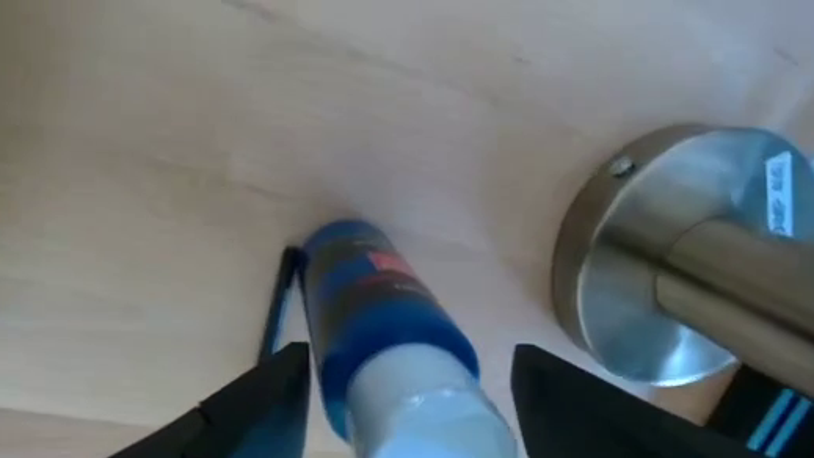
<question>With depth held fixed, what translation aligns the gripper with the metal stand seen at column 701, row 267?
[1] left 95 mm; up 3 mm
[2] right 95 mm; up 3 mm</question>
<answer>[2]</answer>
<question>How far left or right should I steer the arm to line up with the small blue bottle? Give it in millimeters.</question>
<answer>Left 6 mm.</answer>
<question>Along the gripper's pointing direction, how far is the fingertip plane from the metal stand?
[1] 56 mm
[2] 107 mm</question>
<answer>[1]</answer>
